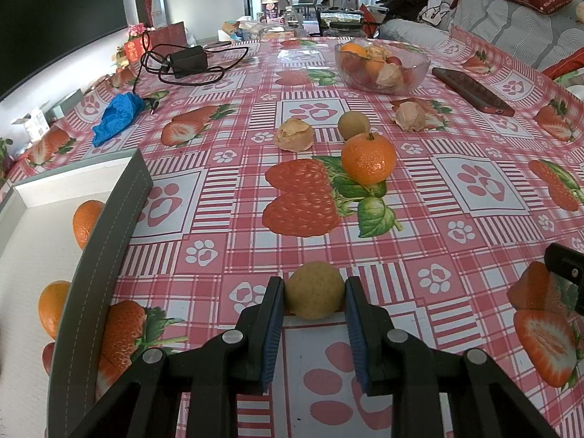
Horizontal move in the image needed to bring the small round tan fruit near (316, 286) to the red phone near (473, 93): right.
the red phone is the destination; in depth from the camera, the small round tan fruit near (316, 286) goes farther
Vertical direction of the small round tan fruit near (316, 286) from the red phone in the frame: down
